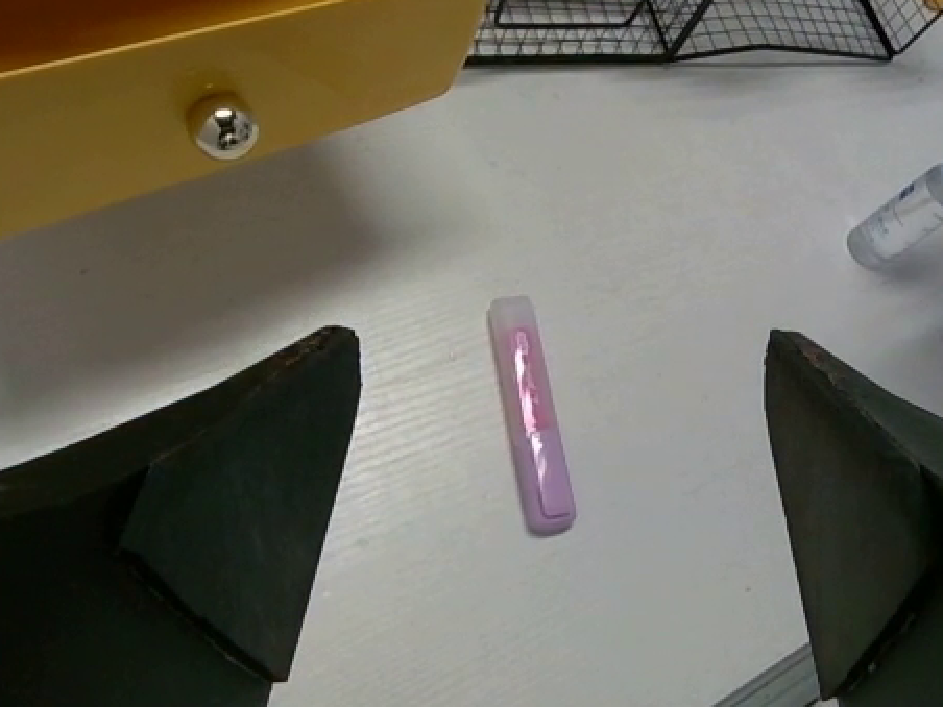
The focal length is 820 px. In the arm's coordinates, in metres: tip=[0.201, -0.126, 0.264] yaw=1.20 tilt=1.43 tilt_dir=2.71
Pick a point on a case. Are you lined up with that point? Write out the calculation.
Case: at (530, 416)
Spot straight below the gripper: (359, 571)
Gap right in the picture: about 0.070 m
Gap up in the picture: about 0.076 m
Picture right, in the arm's axes = (cos(yaw), sin(yaw)) = (cos(1.20), sin(1.20)) = (0.362, 0.932)
Picture up, in the arm's axes = (-sin(yaw), cos(yaw)) = (-0.932, 0.362)
Move = gap right * picture right + gap up * picture up = 0.070 * (0.362, 0.932) + 0.076 * (-0.932, 0.362) = (-0.045, 0.093) m
New position = tip + move = (0.201, -0.126) + (-0.045, 0.093) = (0.156, -0.033) m
Distance to move = sqrt((-0.045)^2 + 0.093^2) = 0.103 m
Lined up (within 0.02 m)? 0.103 >= 0.02, so no
